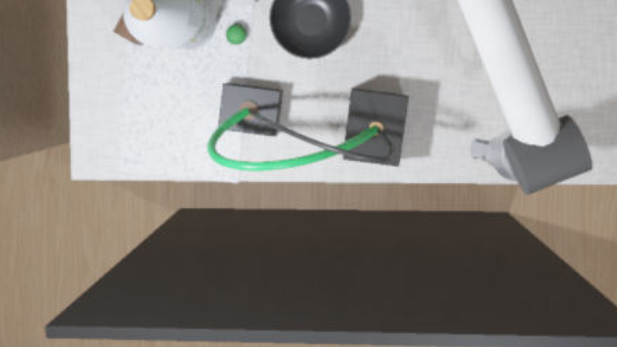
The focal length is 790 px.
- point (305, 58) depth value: 1.22 meters
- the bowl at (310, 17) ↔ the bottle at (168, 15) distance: 0.32 meters
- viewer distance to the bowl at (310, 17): 1.26 meters
